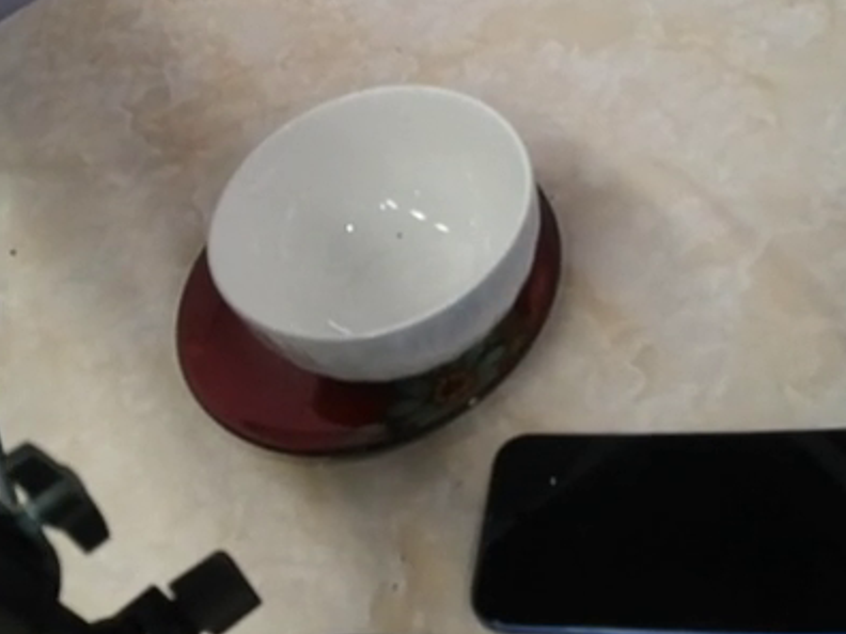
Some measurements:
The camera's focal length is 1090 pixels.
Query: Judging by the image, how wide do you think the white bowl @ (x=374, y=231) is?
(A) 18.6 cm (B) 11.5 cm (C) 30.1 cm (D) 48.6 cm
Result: (B) 11.5 cm
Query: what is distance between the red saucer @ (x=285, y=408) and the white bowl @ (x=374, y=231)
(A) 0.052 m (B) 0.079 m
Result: (B) 0.079 m
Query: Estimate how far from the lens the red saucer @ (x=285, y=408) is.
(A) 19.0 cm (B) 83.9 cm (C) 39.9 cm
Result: (C) 39.9 cm
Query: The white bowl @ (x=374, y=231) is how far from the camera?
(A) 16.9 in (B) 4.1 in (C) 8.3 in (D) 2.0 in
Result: (A) 16.9 in
